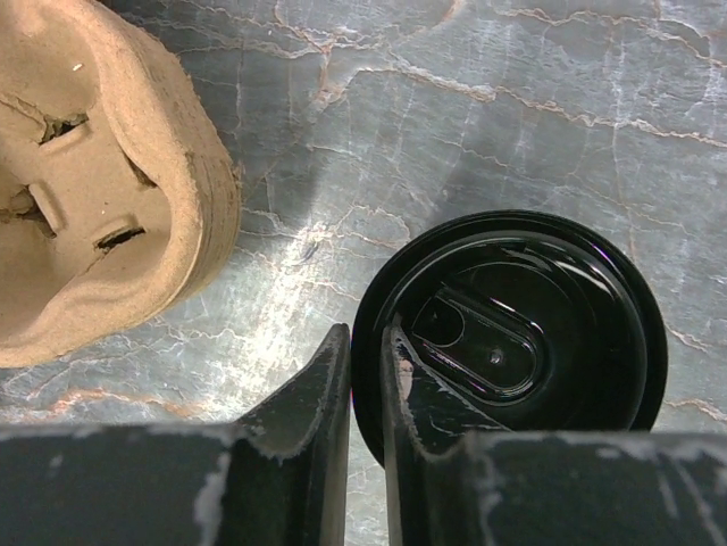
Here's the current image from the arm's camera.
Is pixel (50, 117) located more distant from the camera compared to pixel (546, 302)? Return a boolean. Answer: True
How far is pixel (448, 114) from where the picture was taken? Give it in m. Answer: 0.204m
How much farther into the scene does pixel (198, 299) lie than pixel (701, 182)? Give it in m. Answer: 0.034m
